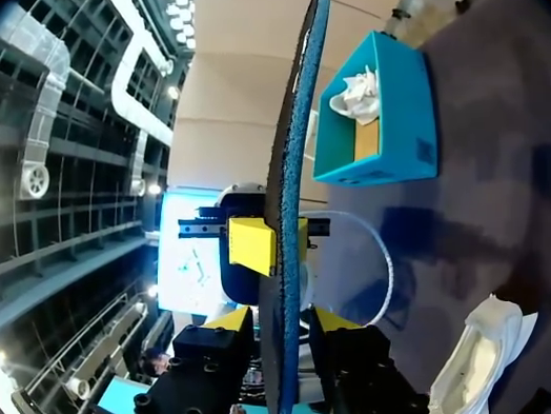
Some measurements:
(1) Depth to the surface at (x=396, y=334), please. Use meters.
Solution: 0.366
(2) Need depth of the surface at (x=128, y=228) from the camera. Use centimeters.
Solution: 505.4
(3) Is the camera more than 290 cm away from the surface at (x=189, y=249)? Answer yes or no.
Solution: no
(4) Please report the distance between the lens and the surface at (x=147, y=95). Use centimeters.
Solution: 466.6
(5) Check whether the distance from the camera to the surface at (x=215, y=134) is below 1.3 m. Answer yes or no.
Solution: no
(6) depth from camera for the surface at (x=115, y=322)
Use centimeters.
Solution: 390.7
